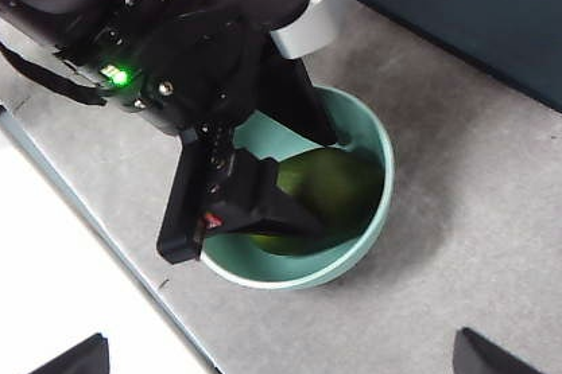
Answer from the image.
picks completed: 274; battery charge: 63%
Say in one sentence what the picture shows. The picture shows a black robot gripper reaching into a bowl with a green object on a grey surface.
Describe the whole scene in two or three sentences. A black robotic gripper reaches into a teal bowl that holds a dark green, rounded object. The bowl rests on a mottled grey surface, with a bright white area at the lower left and a dark blue-grey area at the upper right. Two dark gripper tips poke in along the bottom edge of the photo.
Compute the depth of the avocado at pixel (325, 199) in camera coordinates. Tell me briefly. It's 319 mm away.
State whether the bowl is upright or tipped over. The bowl is upright.
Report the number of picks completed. 274 picks have been completed.
